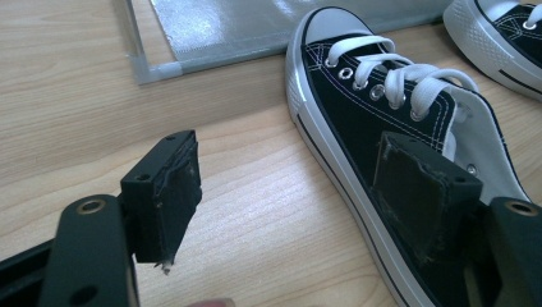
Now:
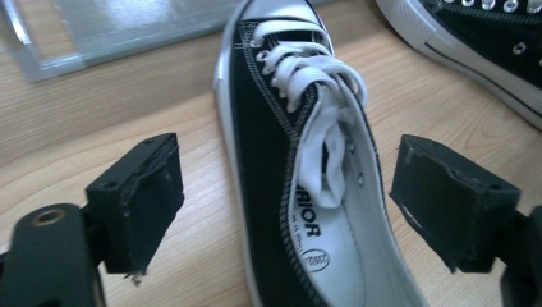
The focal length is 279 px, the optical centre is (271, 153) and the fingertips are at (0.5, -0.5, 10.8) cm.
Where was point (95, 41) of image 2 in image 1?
[191, 53]
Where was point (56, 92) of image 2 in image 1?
[157, 94]
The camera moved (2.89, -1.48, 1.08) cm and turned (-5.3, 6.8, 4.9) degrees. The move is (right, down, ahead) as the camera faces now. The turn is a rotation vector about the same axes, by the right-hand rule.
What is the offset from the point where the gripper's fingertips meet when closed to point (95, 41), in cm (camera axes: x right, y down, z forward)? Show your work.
Same point in image 1: (191, 53)
Lens distortion: small
Corrected for the turn = (191, 53) rotated by (5.3, -6.8, -4.9) degrees = (139, 27)
Parallax in x = 139 - 95 = 44 px
Pixels from centre = 139 - 271 = -132 px
Depth = (focal length · move right - pixels from centre · move ahead) / parallax = (279 · 2.89 - (-132) · 1.08) / 44 = (806.31 - (-142.56)) / 44 = 948.87 / 44 = 21.6 cm
Right of the camera ≈ -13.8 cm
Down from the camera ≈ -8.8 cm
Offset = (right, down, depth) - fingertips = (-13.8, -8.8, 21.6) - (0.5, -0.5, 10.8) = (-14.3, -8.3, 10.8) cm
Would the fingertips close on that exact spot? no
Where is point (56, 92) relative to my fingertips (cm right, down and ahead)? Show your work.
Same point in image 1: (157, 94)
Lens distortion: small
Corrected for the turn = (157, 94) rotated by (5.3, -6.8, -4.9) degrees = (107, 74)
Parallax in x = 107 - 56 = 51 px
Pixels from centre = 107 - 271 = -164 px
Depth = (focal length · move right - pixels from centre · move ahead) / parallax = (279 · 2.89 - (-164) · 1.08) / 51 = (806.31 - (-177.12)) / 51 = 983.43 / 51 = 19.3 cm
Right of the camera ≈ -15.0 cm
Down from the camera ≈ -4.3 cm
Offset = (right, down, depth) - fingertips = (-15.0, -4.3, 19.3) - (0.5, -0.5, 10.8) = (-15.5, -3.8, 8.5) cm
Would the fingertips close on that exact spot? no
